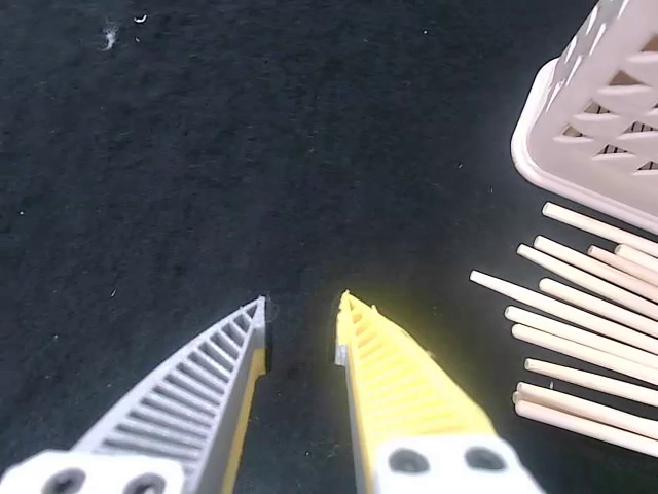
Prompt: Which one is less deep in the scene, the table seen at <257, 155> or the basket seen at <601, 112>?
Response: the basket

